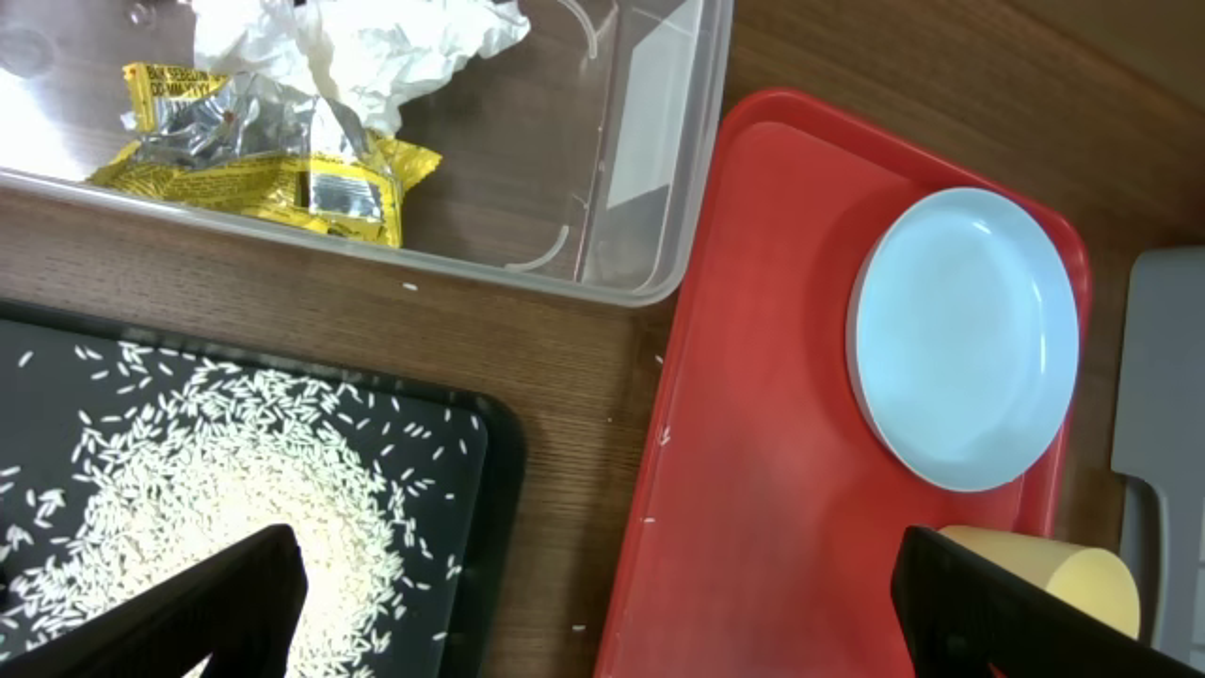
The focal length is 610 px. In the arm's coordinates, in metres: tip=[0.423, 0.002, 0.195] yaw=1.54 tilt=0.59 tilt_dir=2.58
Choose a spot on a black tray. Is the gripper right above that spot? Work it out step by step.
Black tray: pixel (48, 388)
Where the gripper would land: (462, 428)
Error right in the picture ≈ -0.159 m
Error up in the picture ≈ 0.019 m
Picture right, in the arm's axes = (cos(yaw), sin(yaw)) = (cos(1.54), sin(1.54)) = (0.031, 1.000)
Picture up, in the arm's axes = (-sin(yaw), cos(yaw)) = (-1.000, 0.031)
Move = error right × picture right + error up × picture up = -0.159 × (0.031, 1.000) + 0.019 × (-1.000, 0.031) = (-0.024, -0.158) m
Goal = tip + move = (0.423, 0.002) + (-0.024, -0.158) = (0.399, -0.156) m
Distance to move = √((-0.024)² + (-0.158)²) = 0.160 m
Lined up (within 0.02 m)? 0.160 ≥ 0.02, so no
